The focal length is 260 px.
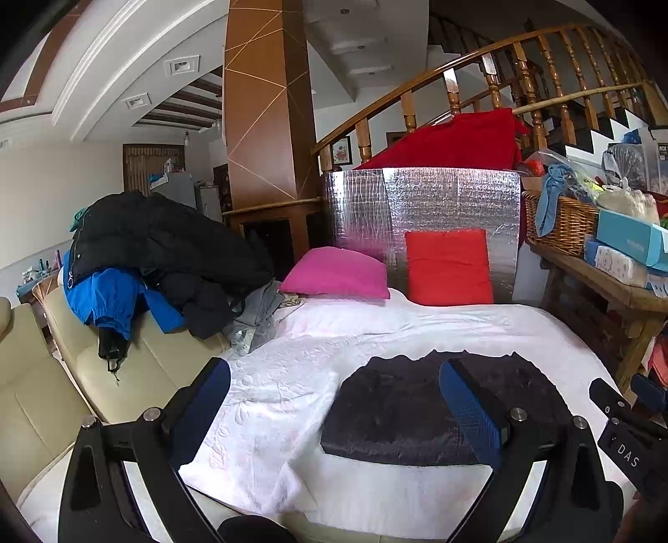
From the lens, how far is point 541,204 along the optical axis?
656mm

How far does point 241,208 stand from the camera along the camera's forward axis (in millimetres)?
1169

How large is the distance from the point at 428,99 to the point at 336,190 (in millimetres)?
3472

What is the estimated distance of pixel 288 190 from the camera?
1.091 metres

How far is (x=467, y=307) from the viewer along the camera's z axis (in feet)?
3.054

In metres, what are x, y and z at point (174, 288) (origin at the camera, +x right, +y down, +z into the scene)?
(-0.450, 0.006, 0.630)

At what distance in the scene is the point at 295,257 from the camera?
1193 millimetres

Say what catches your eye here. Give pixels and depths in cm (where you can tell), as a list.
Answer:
- cream sofa (63, 397)
- white bedcover (292, 376): 66.2 cm
- red pillow (449, 267): 106.2 cm
- pink pillow (338, 274): 90.6 cm
- silver foil board (439, 201): 110.8 cm

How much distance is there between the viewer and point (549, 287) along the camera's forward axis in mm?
1017

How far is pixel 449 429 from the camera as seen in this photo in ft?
1.211

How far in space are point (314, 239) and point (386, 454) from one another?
1046 mm

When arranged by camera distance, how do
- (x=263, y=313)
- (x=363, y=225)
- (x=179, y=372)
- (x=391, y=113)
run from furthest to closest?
(x=391, y=113)
(x=363, y=225)
(x=263, y=313)
(x=179, y=372)

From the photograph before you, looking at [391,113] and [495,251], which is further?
[391,113]

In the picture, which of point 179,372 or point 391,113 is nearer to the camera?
point 179,372

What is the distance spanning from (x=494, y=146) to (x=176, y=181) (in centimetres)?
421.3

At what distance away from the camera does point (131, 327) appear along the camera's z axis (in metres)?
0.539

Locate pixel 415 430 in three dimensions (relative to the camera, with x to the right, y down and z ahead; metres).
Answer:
(0.146, 0.255, 0.385)

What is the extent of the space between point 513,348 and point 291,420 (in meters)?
0.654
